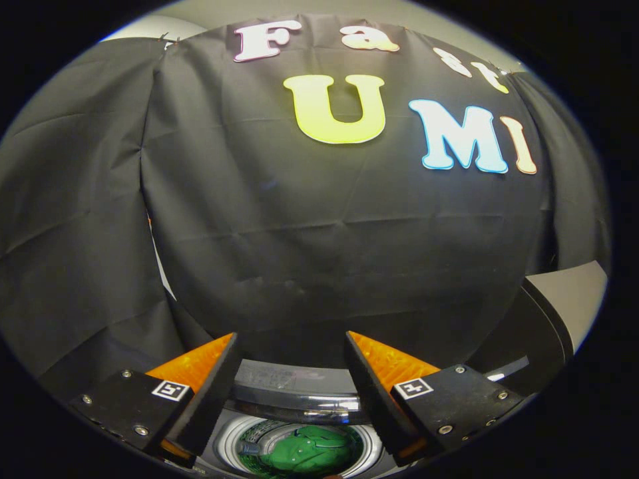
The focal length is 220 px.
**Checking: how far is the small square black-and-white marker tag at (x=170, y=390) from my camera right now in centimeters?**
5.2 centimetres

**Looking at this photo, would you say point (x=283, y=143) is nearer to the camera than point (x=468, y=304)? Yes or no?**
Yes

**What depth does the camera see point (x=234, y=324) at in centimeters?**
68.4 centimetres

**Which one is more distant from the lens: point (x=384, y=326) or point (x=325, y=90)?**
Point (x=384, y=326)

